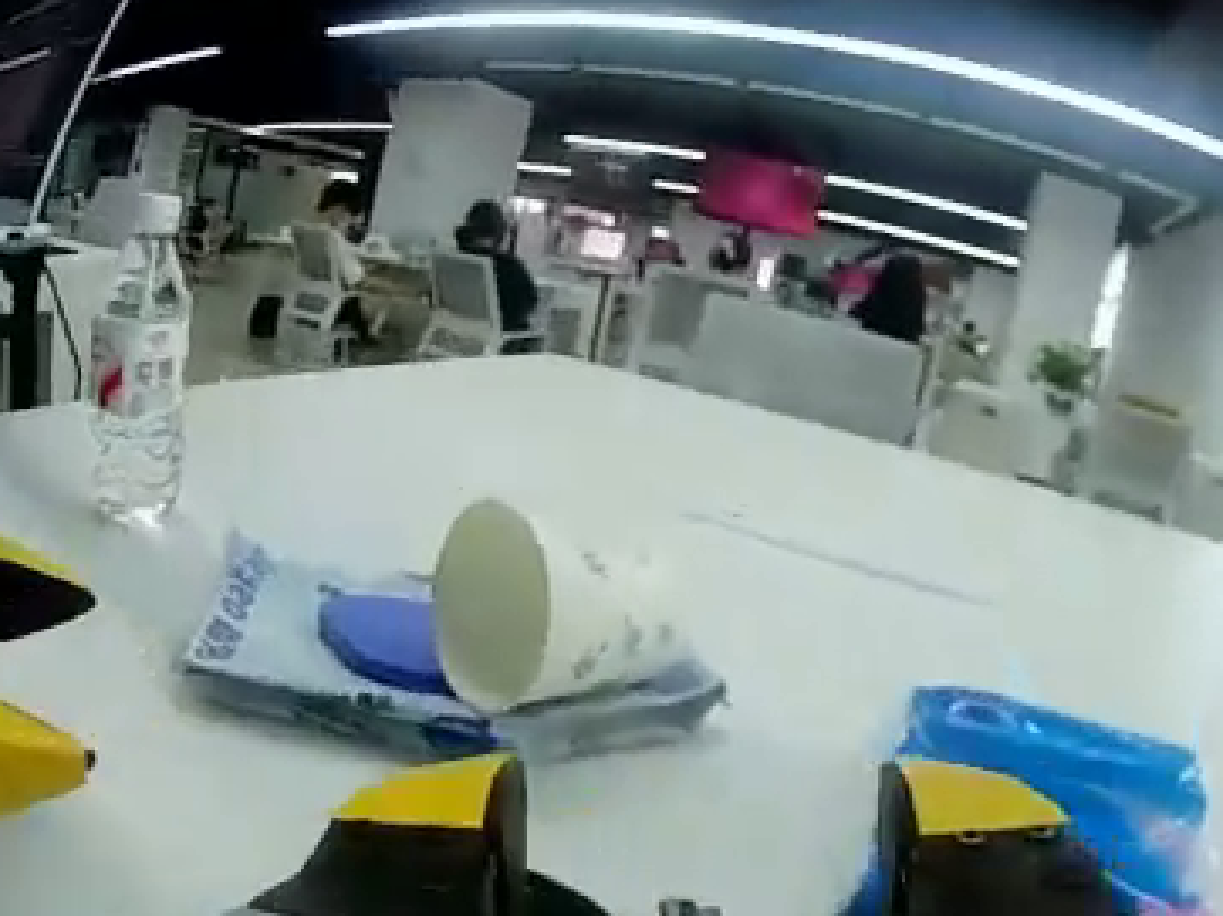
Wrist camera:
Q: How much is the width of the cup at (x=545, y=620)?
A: That'd be about 8.6 centimetres.
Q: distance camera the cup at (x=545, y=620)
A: The camera is 21.1 centimetres from the cup at (x=545, y=620).
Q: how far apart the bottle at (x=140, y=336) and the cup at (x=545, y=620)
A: My estimate is 26.7 centimetres.
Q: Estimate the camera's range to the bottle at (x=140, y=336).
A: About 27.9 centimetres.
